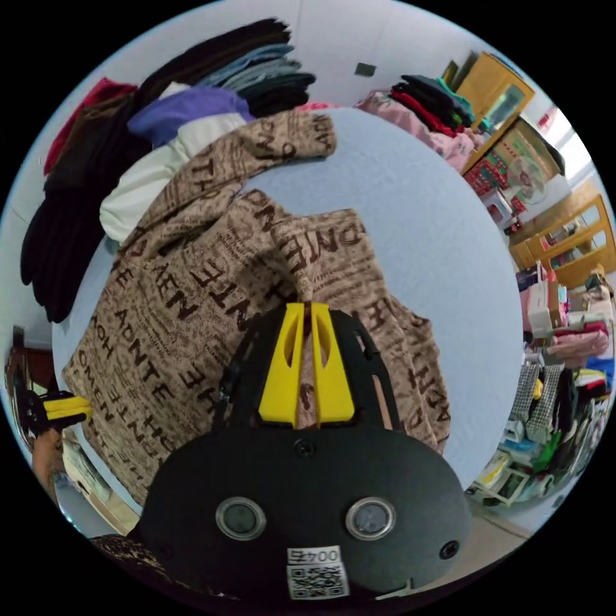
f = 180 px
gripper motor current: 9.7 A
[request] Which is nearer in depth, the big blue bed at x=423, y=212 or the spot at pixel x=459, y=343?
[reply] the spot at pixel x=459, y=343
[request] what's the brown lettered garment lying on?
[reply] It's lying on a flat light blue surface.
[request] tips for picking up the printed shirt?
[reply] Pinch an edge, lift slowly, avoid bunching.
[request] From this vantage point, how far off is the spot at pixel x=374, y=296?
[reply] 21.5cm
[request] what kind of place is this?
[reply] It looks like a cluttered indoor room with stacks of clothes and wooden furniture.
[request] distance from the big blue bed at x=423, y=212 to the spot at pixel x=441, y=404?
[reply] 32.6cm
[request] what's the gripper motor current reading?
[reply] The gripper motor current is 9.7 A.
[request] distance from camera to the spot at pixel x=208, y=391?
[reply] 18.5cm
